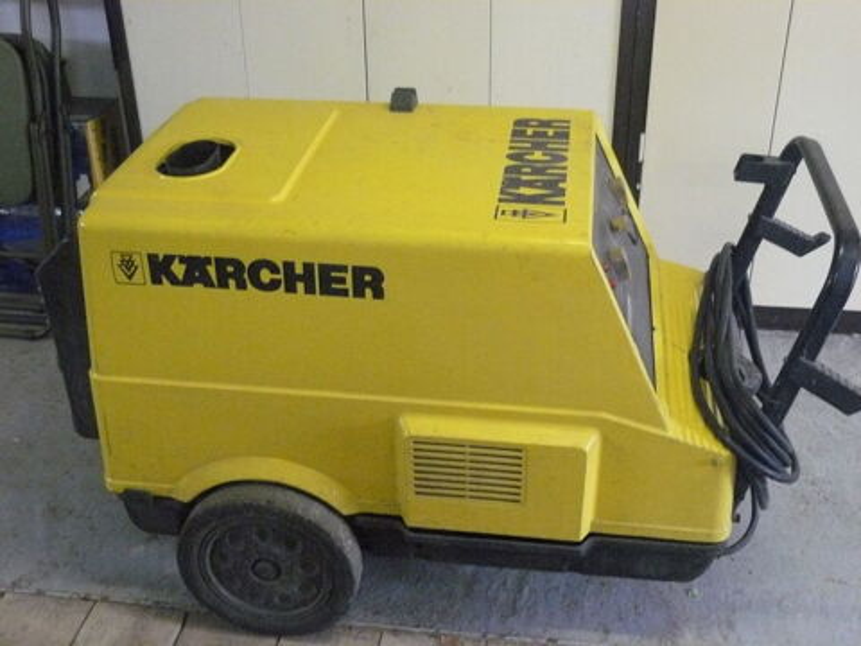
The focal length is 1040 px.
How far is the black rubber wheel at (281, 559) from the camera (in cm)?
177.5
